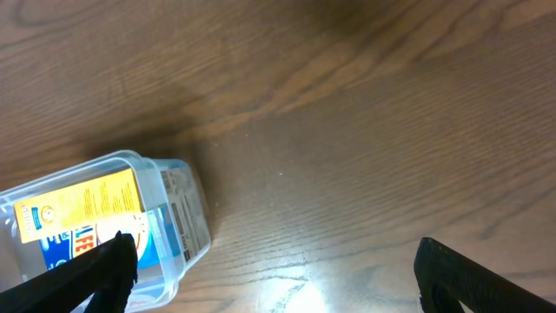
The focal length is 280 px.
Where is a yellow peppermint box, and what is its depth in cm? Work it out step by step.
Position in the image: (70, 208)
Endpoints: (71, 186), (82, 225)
Apparent size = √((82 − 71)² + (225 − 186)²) = 41 px
Real size ≈ 3.7 cm
Distance from the camera = focal length × real size / apparent size = 280 × 3.7 / 41 = 25.3 cm
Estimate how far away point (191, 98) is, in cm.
32.3
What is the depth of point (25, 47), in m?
0.37
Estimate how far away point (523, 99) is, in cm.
25.3
